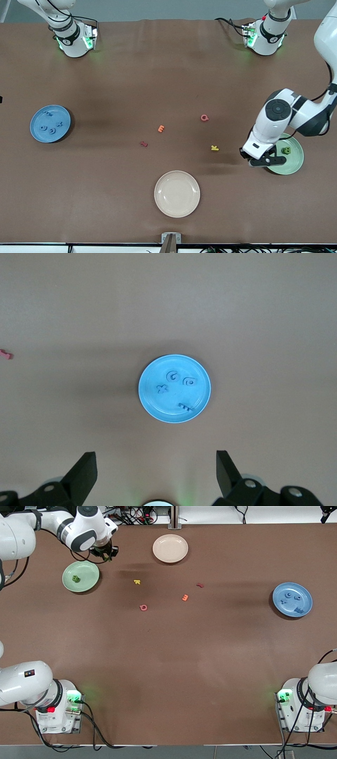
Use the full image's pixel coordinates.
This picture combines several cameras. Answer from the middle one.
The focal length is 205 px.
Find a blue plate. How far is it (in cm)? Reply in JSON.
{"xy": [176, 406], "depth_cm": 59.0}
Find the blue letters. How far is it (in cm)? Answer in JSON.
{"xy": [172, 376], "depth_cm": 56.3}
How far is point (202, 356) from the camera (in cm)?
55.8
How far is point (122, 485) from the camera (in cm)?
66.9
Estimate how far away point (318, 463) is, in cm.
65.5
